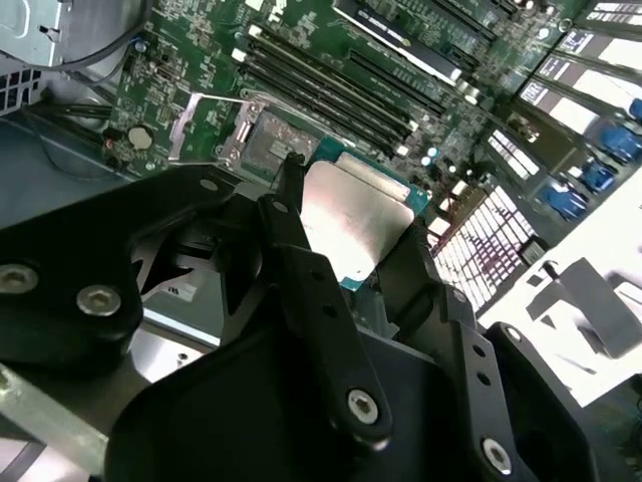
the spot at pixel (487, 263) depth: 28.0 cm.
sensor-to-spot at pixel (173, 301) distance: 28.5 cm.
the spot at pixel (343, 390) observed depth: 6.2 cm.
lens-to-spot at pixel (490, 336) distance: 10.9 cm.
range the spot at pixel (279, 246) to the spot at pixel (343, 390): 3.8 cm.
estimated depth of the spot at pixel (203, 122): 34.2 cm.
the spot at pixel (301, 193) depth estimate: 12.5 cm.
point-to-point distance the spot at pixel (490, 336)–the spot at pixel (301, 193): 6.9 cm.
